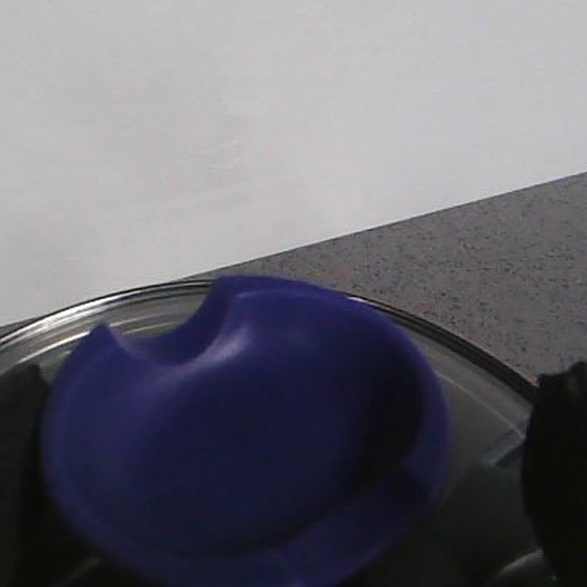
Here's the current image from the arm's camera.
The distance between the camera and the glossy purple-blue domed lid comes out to 12 centimeters.
